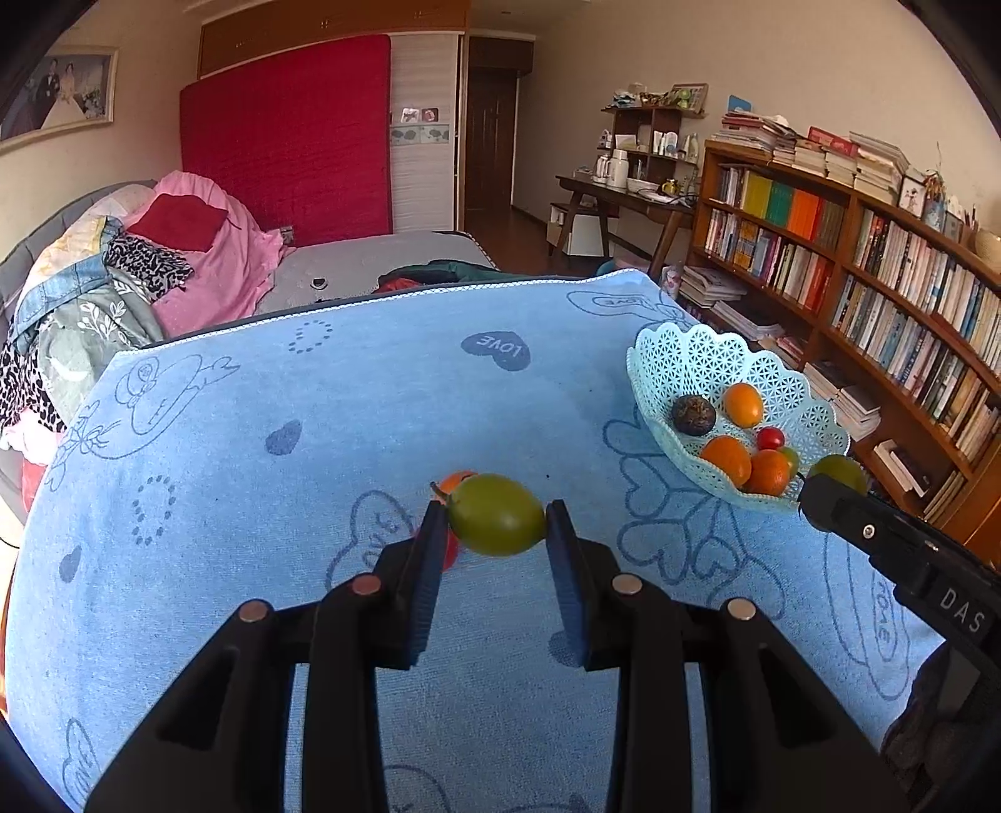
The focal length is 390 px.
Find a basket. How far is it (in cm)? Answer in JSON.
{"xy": [669, 365], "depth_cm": 32.2}
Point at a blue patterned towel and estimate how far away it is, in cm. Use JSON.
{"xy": [227, 467], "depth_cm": 23.7}
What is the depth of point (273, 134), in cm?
192.6
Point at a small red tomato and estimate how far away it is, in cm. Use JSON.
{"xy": [769, 438], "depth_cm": 26.6}
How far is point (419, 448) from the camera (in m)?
0.273
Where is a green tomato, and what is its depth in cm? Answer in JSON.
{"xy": [495, 515], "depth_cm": 11.0}
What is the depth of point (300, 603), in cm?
17.7
